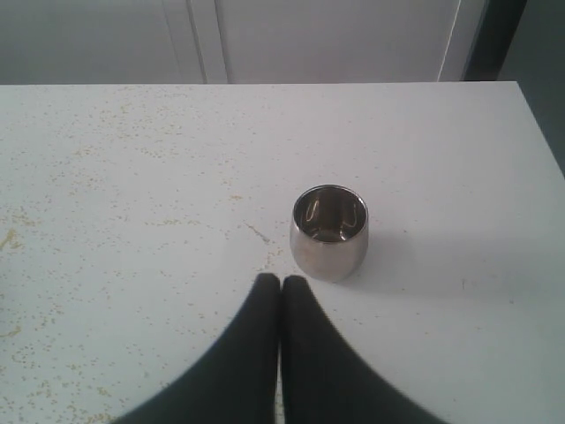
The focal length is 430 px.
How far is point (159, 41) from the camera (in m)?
1.081
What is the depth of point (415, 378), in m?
0.369
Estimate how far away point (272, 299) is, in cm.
9.9
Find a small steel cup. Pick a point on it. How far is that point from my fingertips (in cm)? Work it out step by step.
Where the fingertips would meet: pixel (279, 308), depth ≈ 12.0 cm
Small steel cup: pixel (330, 215), depth ≈ 44.2 cm
Forward = object depth − fingertip depth = 44.2 − 12.0 = 32.2 cm
Right of the fingertips ≈ 5.0 cm
Down from the fingertips ≈ -0.9 cm
Distance = √(forward² + right² + down²) = √(32.2² + 5.0² + (-0.9)²) = 32.6 cm
